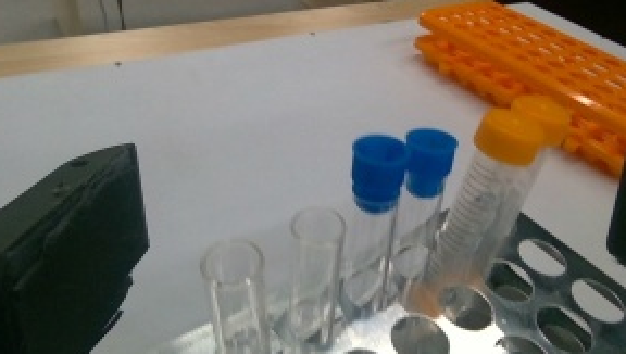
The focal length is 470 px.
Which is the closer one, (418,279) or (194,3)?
(418,279)

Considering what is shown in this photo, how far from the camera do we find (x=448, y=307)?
16.1 centimetres

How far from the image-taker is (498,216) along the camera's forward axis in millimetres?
173

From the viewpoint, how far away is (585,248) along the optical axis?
0.992 feet

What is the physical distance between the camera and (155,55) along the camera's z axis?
17.90 inches

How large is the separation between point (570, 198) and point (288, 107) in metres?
0.225

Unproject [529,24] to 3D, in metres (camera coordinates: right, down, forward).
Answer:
(0.226, -0.159, 0.478)

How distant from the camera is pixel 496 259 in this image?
18.0 cm

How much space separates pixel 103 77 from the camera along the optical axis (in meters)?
0.378

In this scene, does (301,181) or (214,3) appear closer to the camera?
(301,181)

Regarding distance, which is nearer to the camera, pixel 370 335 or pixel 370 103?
pixel 370 335

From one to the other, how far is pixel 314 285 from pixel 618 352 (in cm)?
10.6

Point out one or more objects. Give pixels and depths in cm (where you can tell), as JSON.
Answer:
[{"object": "clear tubes", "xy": [238, 311]}, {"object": "orange caps", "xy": [511, 135], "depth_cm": 14.9}, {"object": "blue caps", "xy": [381, 172], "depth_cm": 12.8}]

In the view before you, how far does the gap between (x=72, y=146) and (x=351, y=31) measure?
0.322 meters

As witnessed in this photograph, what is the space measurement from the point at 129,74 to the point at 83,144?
9.6cm

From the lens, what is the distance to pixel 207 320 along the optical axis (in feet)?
0.752

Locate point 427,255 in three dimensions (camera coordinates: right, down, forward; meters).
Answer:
(0.043, 0.029, 0.177)

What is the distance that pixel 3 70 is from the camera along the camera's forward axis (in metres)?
0.402
